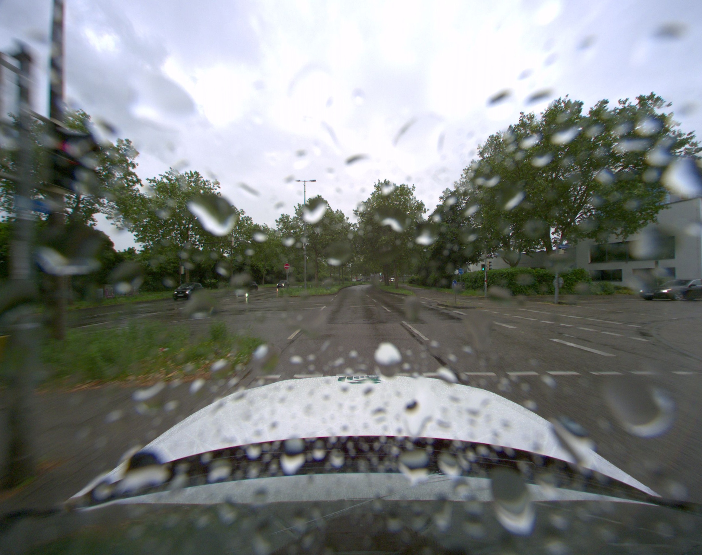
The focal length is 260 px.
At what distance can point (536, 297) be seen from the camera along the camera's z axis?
21.7 m

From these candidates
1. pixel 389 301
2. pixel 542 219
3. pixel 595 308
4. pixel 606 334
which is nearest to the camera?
pixel 606 334

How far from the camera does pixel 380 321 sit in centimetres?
937

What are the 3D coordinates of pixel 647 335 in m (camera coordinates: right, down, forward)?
(7.93, 1.61, 7.15)

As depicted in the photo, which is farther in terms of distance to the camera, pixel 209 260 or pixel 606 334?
pixel 209 260

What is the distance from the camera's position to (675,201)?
28.1 m

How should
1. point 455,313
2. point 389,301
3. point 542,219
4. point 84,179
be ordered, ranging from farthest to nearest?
point 542,219 → point 389,301 → point 455,313 → point 84,179

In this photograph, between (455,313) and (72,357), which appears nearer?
(72,357)

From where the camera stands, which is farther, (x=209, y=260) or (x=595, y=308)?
(x=209, y=260)

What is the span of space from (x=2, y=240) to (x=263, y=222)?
1464 inches

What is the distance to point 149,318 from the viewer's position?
634 cm

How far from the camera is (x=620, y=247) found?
48.4 metres

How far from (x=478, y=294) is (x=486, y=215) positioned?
26.6ft

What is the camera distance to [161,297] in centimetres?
2408

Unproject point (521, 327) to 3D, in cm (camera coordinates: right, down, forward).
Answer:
(524, 161, 830)

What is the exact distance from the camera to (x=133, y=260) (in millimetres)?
31616

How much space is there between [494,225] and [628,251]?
1117 inches

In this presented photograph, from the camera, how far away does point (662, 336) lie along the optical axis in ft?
23.3

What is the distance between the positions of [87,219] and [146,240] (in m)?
8.12

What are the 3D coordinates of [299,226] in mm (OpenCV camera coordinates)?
(-7934, -6921, 36954)

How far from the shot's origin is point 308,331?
25.0ft

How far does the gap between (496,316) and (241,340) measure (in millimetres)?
9547

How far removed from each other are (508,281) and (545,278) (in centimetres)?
349
